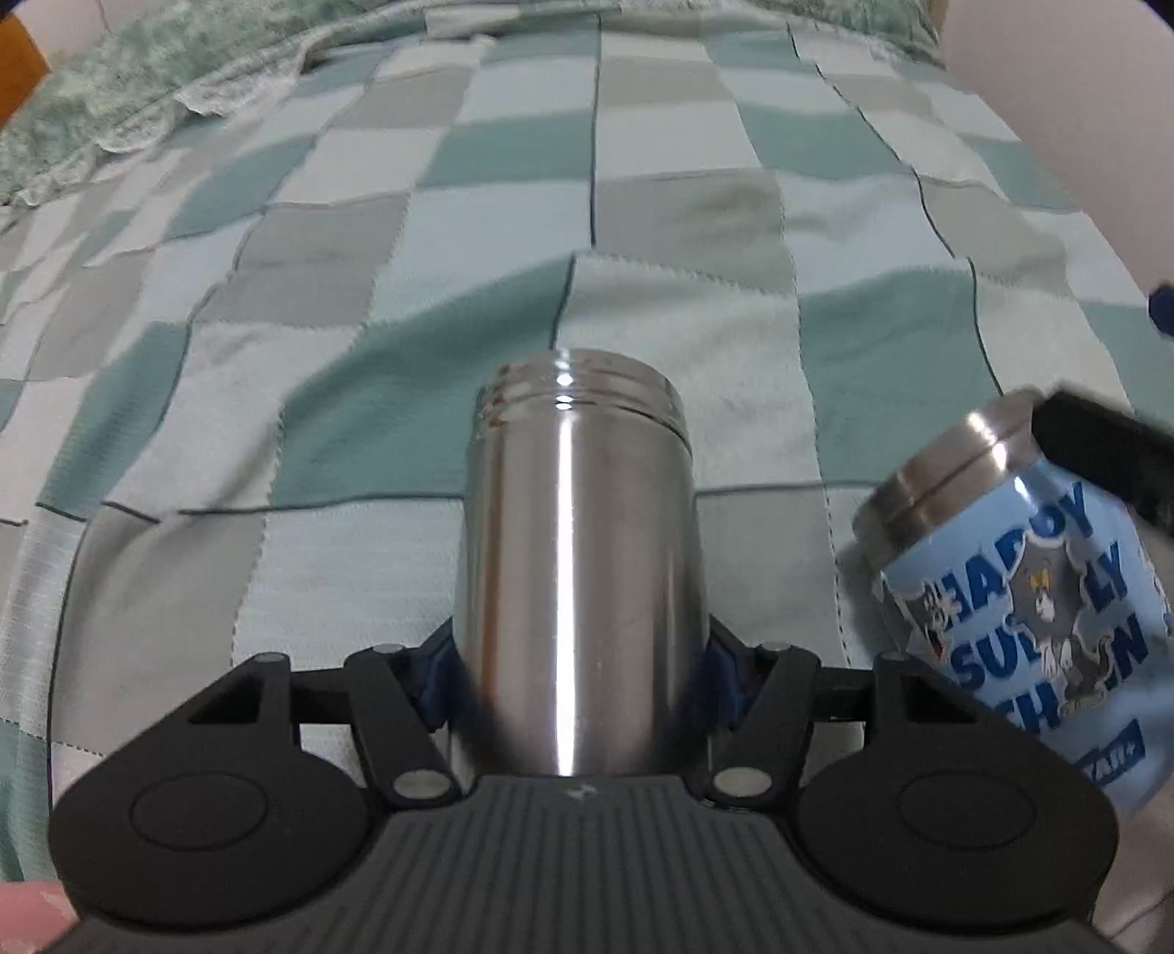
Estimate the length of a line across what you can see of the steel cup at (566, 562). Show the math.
True span ≈ 5.4 cm
Edges: (458, 562), (702, 562)
Span in the image = 702 − 458 = 244 px
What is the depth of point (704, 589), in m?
0.122
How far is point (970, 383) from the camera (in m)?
0.185
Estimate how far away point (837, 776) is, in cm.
5.7
